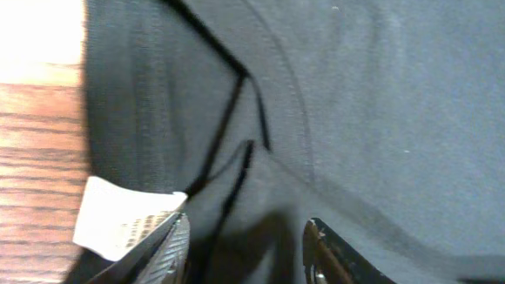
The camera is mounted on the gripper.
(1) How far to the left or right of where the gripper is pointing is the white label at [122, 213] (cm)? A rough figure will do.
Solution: left: 4 cm
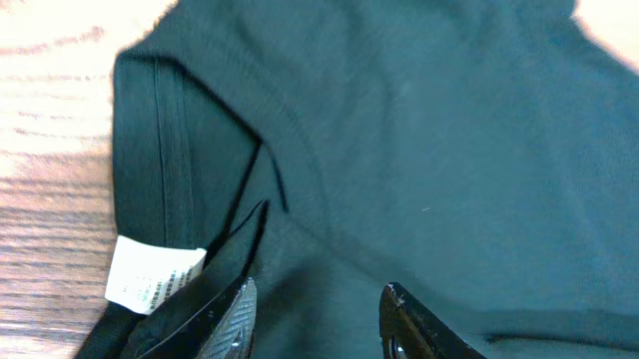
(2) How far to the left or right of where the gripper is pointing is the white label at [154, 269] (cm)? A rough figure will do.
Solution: left: 7 cm
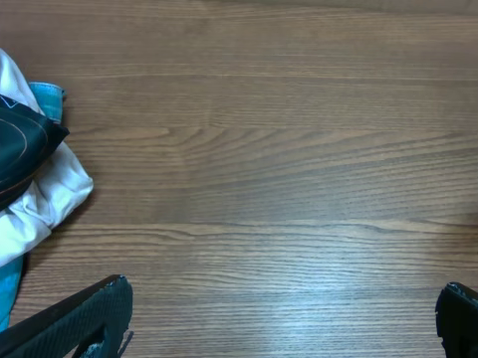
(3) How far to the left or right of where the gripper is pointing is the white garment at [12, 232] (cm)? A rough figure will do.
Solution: left: 22 cm
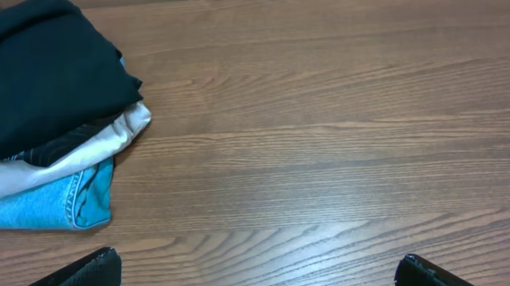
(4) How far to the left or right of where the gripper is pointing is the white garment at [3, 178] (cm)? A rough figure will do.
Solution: left: 31 cm
